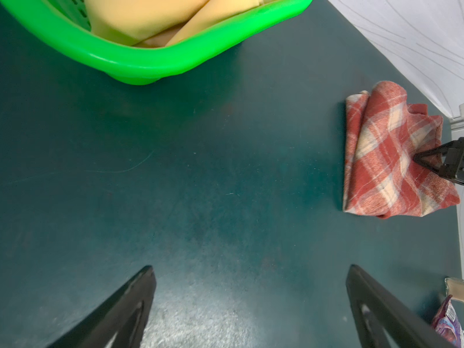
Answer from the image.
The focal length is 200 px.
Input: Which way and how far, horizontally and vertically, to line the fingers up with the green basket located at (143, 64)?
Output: left 2.5 inches and up 3.4 inches
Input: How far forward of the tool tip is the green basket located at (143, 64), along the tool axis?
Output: 2.8 inches
